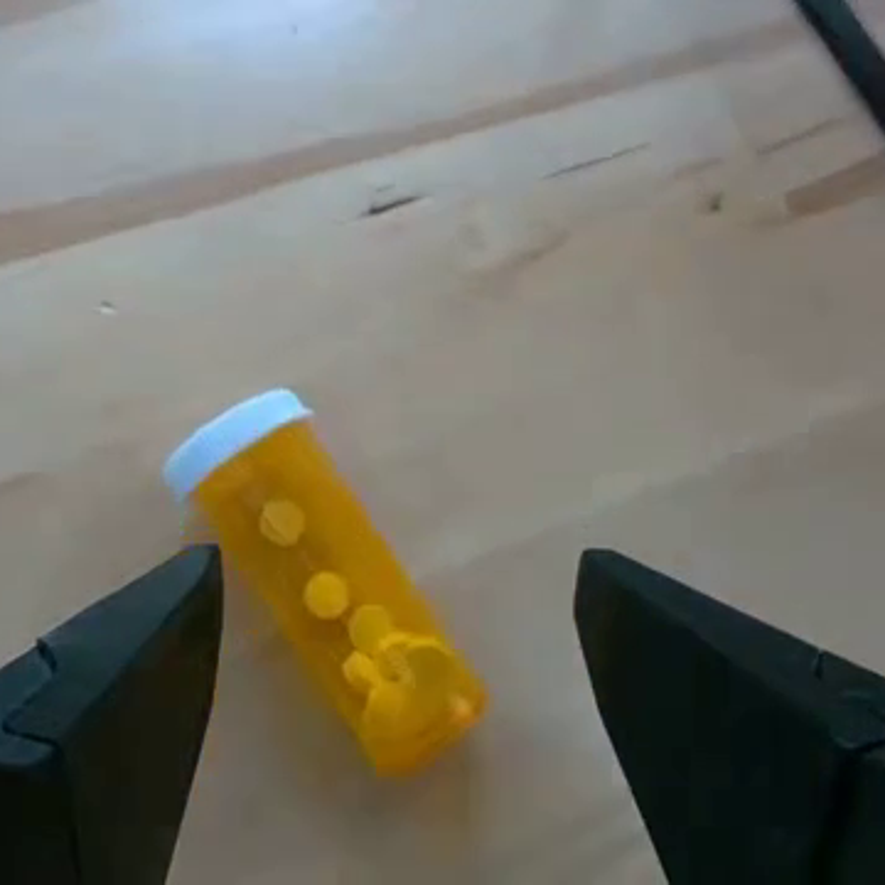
What is the fingertip distance to the orange bottle @ (325, 591)? Use centimetres. -> 2.3
